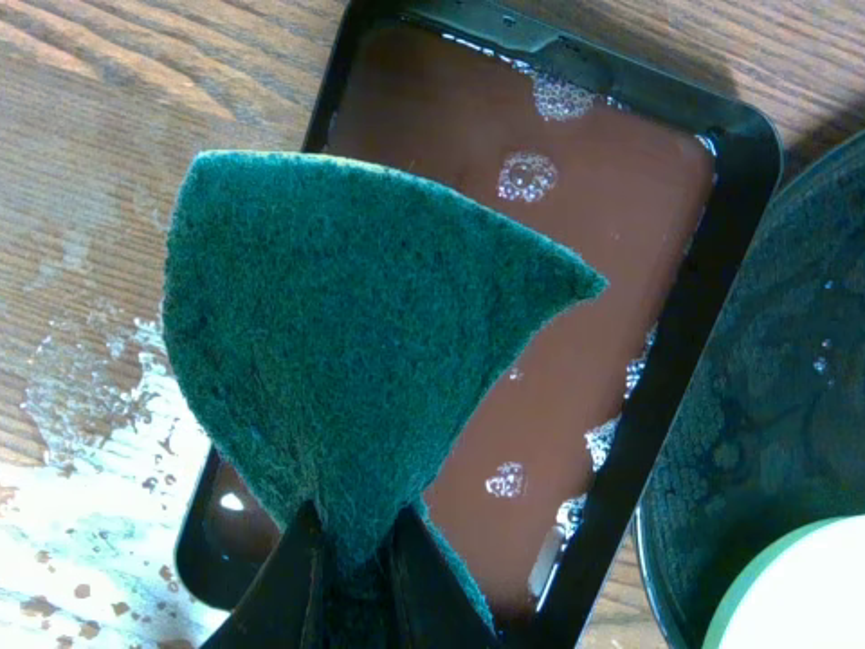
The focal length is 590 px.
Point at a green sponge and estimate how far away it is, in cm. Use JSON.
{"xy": [364, 294], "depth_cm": 8.9}
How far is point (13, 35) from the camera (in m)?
0.25
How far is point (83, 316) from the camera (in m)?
0.27
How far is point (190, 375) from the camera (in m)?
0.10
